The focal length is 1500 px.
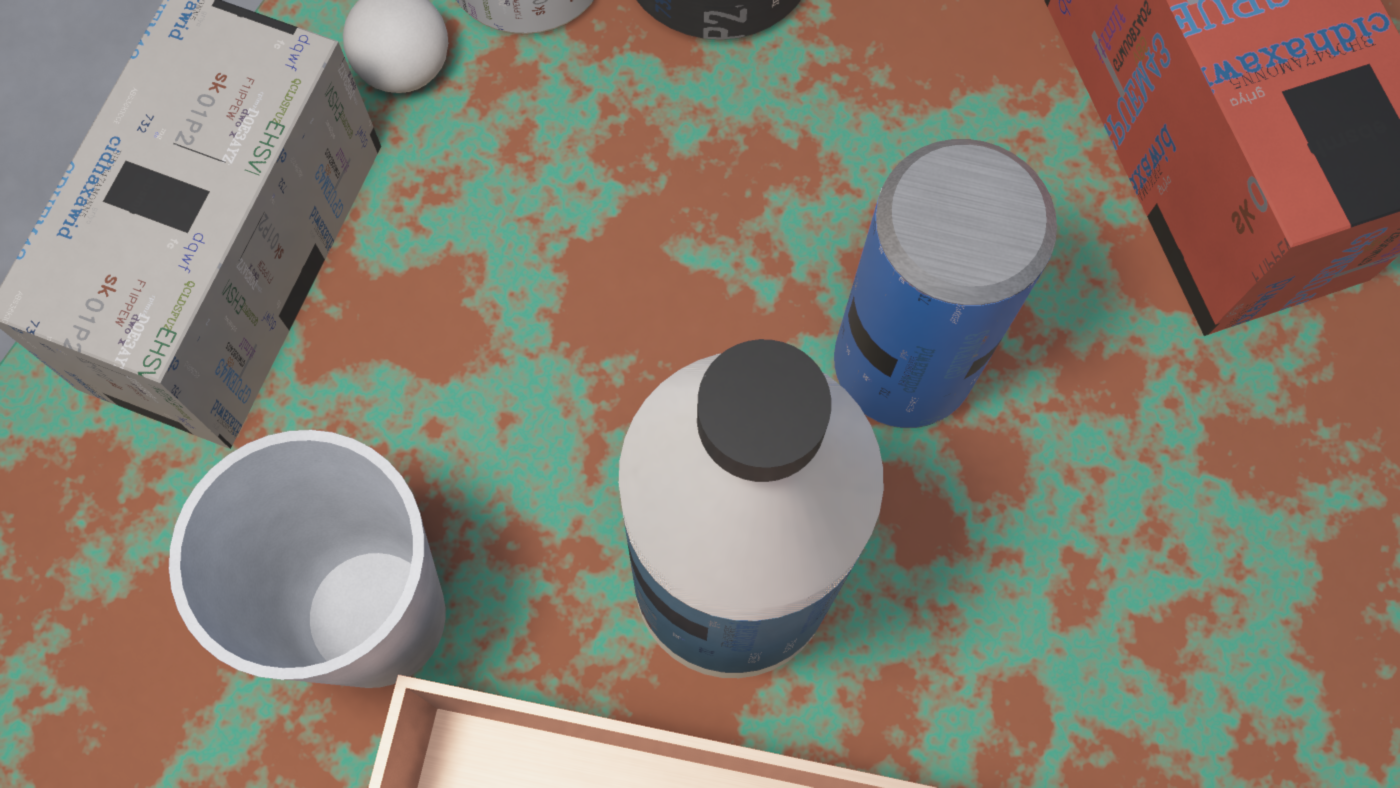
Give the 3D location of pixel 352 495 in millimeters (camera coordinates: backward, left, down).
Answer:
(-475, 110, 32)

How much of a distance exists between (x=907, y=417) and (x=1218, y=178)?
13.5 cm

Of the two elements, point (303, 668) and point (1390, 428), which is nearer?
point (303, 668)

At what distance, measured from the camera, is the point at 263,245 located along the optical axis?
1.678 feet

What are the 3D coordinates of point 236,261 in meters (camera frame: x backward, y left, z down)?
(-0.495, 0.154, -0.044)

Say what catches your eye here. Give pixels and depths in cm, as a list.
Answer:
- ball (395, 43): 55.9 cm
- bottle (746, 505): 35.6 cm

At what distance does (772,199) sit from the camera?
22.89 inches

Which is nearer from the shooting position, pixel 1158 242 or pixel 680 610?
pixel 680 610

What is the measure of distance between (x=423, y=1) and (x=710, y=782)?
308 millimetres

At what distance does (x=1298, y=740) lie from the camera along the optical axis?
0.52m

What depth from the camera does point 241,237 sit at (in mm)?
493

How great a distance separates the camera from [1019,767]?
1.697 feet

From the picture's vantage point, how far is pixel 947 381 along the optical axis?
0.50 meters

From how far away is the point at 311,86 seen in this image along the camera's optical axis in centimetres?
50.5

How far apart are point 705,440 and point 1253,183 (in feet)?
0.84

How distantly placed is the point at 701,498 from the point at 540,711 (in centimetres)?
12.8

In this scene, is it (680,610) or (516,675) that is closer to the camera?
(680,610)

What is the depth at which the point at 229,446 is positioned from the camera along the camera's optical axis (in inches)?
21.47
